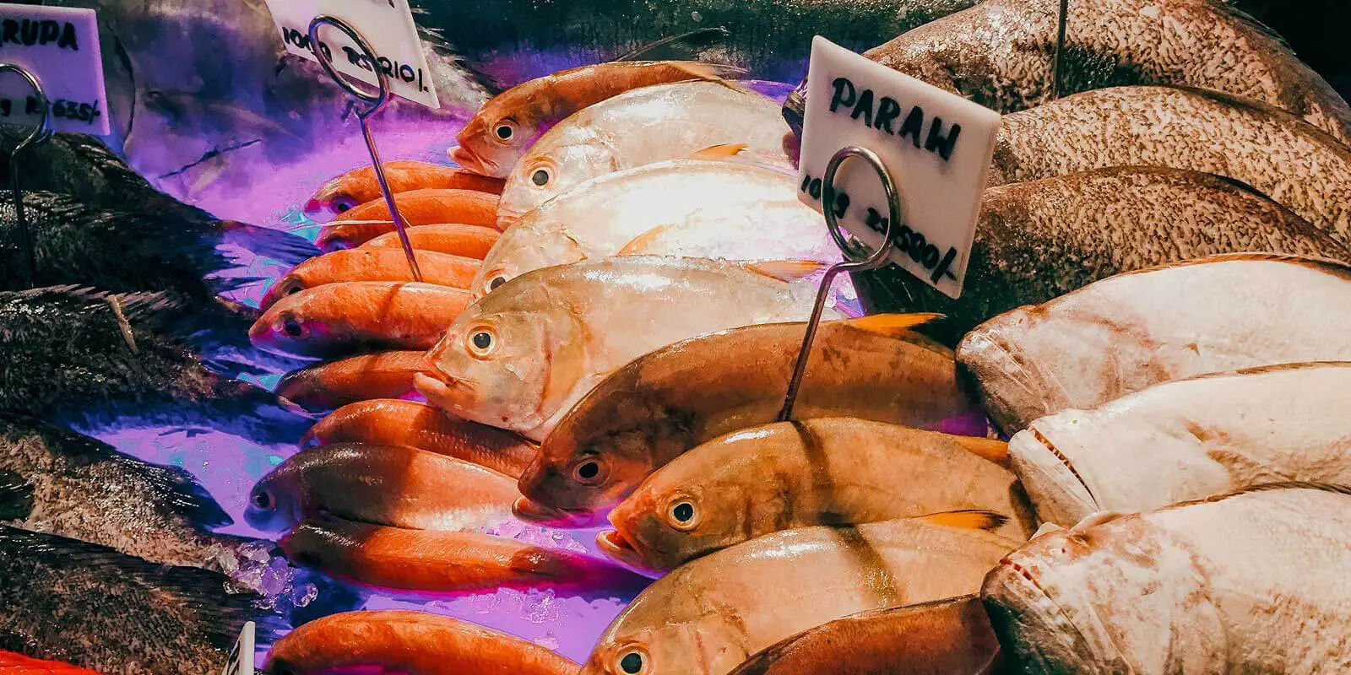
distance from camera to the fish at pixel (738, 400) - 575 millimetres
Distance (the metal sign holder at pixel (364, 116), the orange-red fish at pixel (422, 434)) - 220 millimetres
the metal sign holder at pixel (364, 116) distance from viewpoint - 742 millimetres
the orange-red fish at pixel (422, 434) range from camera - 708 millimetres
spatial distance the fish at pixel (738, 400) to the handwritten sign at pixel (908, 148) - 158 millimetres
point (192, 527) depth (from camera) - 699 millimetres
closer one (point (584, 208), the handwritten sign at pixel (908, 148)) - The handwritten sign at pixel (908, 148)
